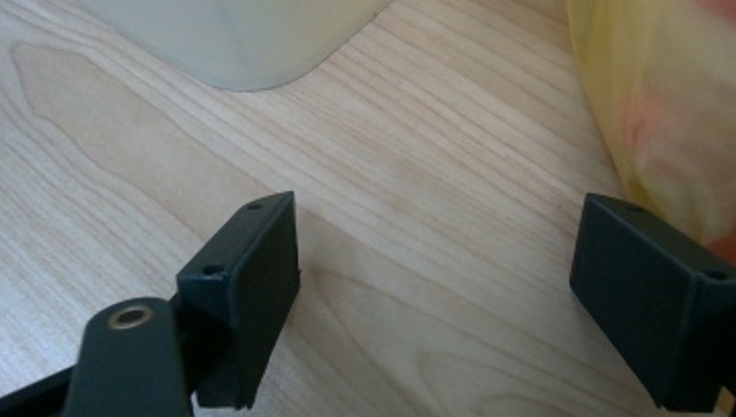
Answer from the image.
| nearer of the spot at <214, 38> and the spot at <597, 212> | the spot at <597, 212> |
| nearer of the spot at <428, 105> and the spot at <393, 272> | the spot at <393, 272> |
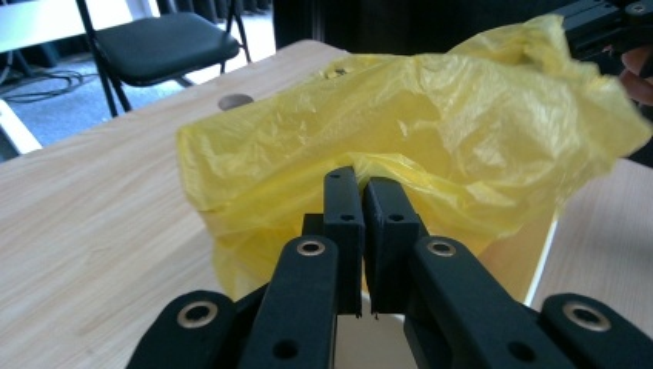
| nearer of the spot at <88, 259> and the spot at <422, 113> | the spot at <422, 113> |
| nearer of the spot at <77, 169> and the spot at <236, 206> | the spot at <236, 206> |
